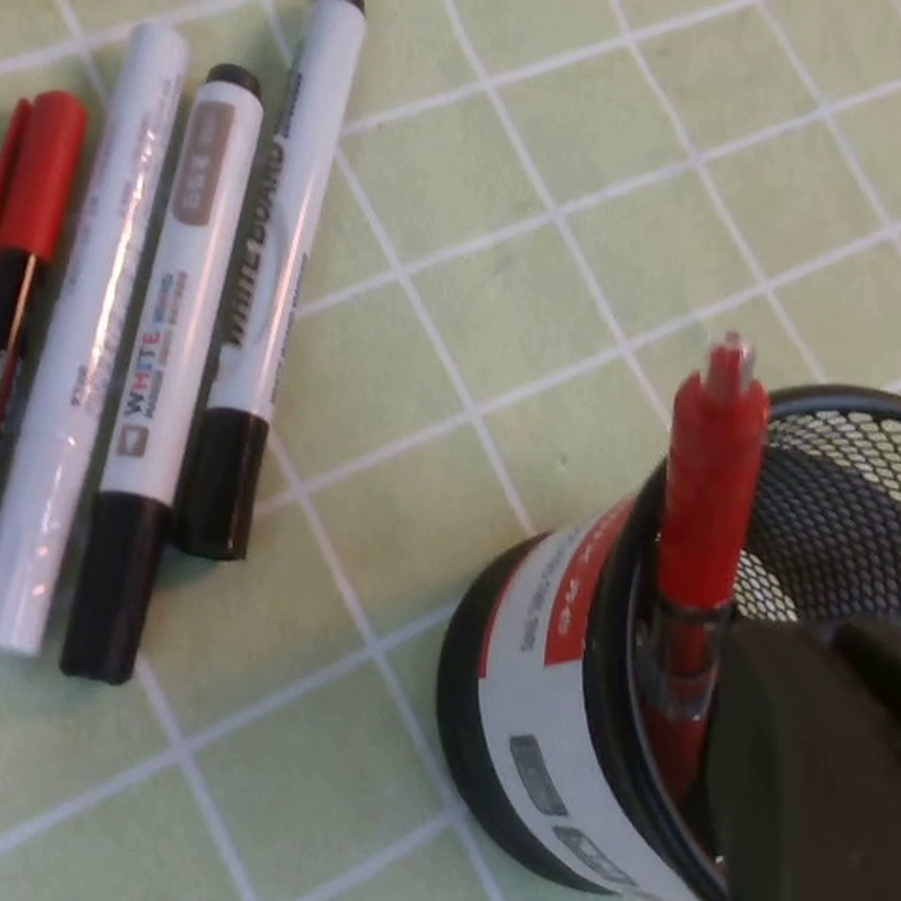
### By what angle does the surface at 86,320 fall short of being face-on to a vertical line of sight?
3°.

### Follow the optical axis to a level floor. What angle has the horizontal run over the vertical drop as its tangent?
24°.

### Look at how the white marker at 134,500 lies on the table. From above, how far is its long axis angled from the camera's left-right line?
81°.

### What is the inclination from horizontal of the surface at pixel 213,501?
9°.

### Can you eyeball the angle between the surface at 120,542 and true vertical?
81°.

